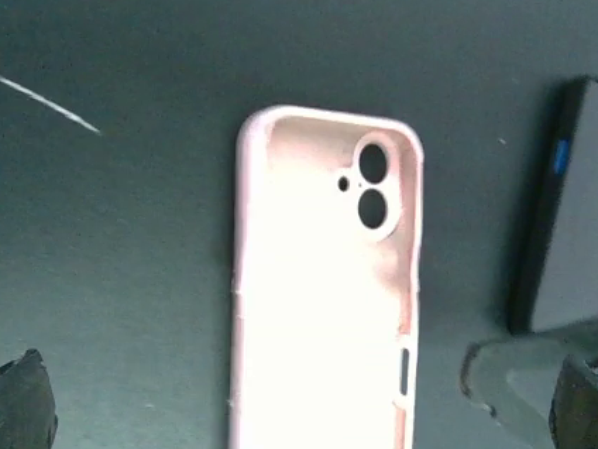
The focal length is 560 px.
The fingertips would draw level with the pale pink phone case at <323, 324> after a forward move of 93 millimetres.
Taken left-right from the claw, the pale pink phone case at <323, 324> is located 7 millimetres right.
